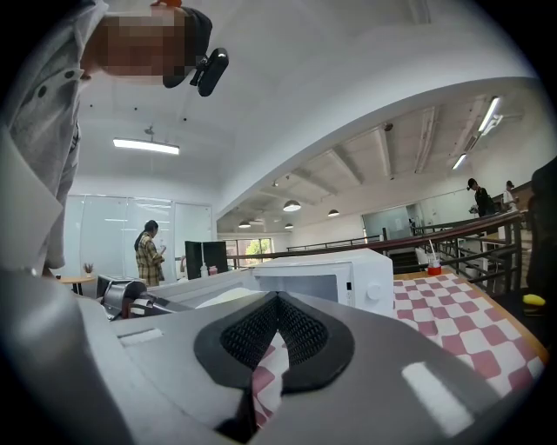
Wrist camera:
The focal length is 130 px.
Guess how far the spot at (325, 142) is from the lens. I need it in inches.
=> around 52.0 in
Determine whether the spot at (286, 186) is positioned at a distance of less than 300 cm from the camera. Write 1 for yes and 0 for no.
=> 0
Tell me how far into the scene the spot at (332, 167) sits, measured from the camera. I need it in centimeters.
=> around 383.0 cm
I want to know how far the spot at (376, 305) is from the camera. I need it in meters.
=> around 0.249 m
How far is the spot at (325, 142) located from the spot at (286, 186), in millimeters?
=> around 3178 mm
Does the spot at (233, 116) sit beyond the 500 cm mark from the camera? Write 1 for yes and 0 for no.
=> 0
